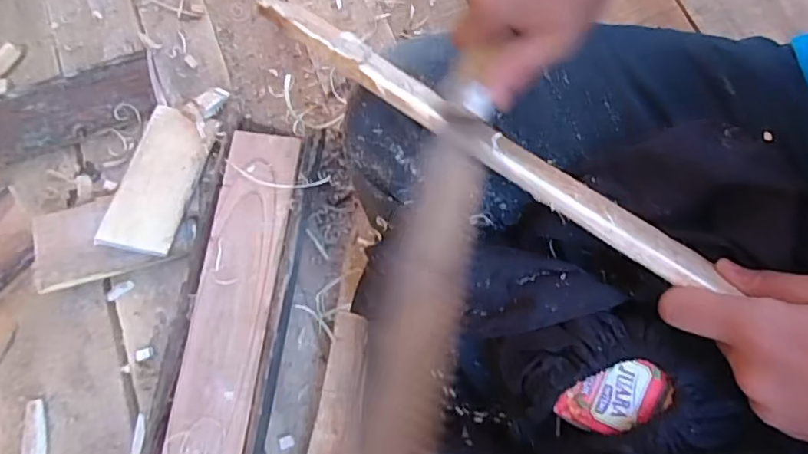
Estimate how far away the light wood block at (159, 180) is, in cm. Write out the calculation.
Endpoints: (185, 112), (125, 250)
True size ~ 14.2 cm
Size in pixels = sqrt((185 - 125)**2 + (250 - 112)**2) = 150 px
Focal length ~ 550 px
Depth = focal length * true size / size in pixels = 550 * 14.2 / 150 = 52.1 cm
